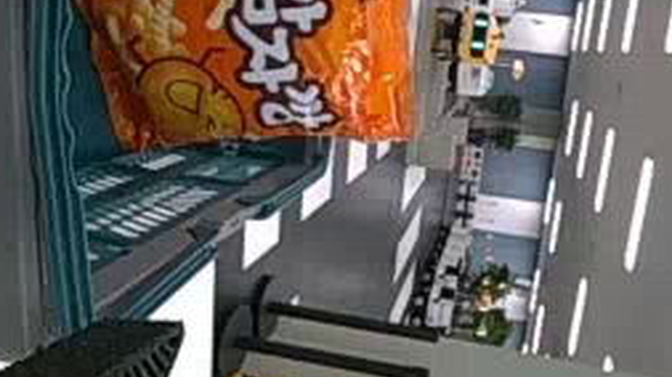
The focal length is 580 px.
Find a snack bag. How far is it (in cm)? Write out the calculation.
Pixel: (258, 54)
Endpoints: (108, 95), (405, 15)
Apparent size = sqrt((405 - 108)**2 + (95 - 15)**2) = 308 px
Physical size ~ 22.2 cm
Depth = focal length * physical size / apparent size = 580 * 22.2 / 308 = 41.8 cm
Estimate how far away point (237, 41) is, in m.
0.378
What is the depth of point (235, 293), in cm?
252.8
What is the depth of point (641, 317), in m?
5.577
